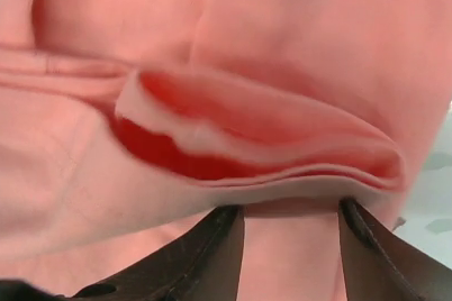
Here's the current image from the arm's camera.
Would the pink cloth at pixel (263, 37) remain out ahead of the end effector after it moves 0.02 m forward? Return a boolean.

true

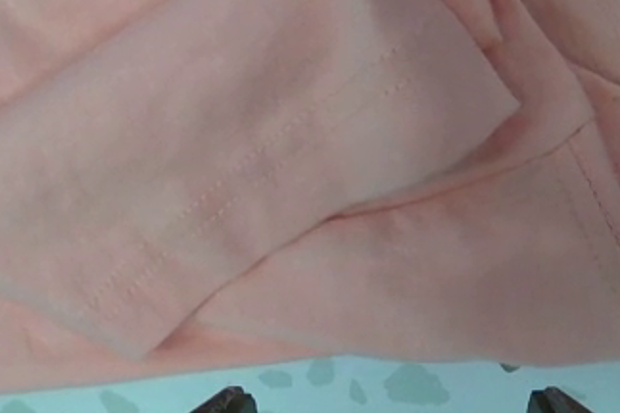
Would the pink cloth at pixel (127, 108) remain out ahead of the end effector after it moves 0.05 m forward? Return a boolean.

true

